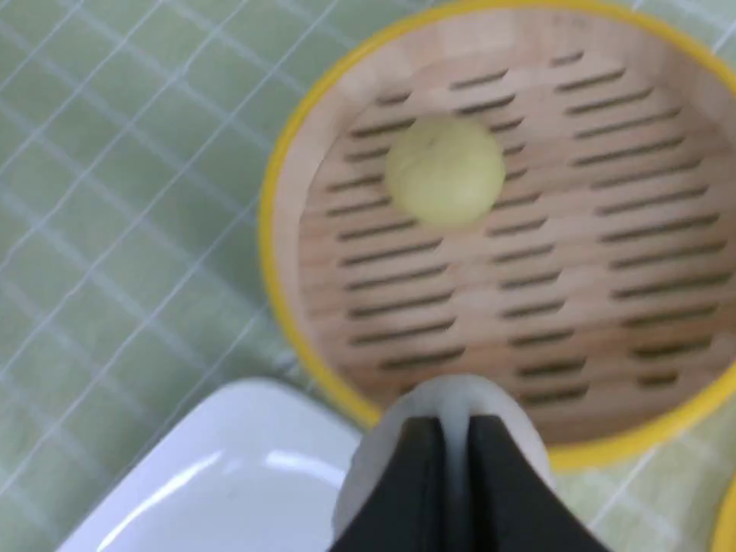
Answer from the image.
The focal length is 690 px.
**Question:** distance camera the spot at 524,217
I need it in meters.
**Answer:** The camera is 0.315 meters from the spot at 524,217.

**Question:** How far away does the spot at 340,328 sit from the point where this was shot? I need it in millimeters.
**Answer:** About 314 millimeters from the camera.

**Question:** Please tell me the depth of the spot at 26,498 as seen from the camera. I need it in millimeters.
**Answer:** Approximately 387 millimeters.

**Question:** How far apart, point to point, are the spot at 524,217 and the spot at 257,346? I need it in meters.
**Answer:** Best guess: 0.153 meters.

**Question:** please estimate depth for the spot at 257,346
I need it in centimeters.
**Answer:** 36.9 centimeters.

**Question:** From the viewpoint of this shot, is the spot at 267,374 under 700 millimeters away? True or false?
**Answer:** true

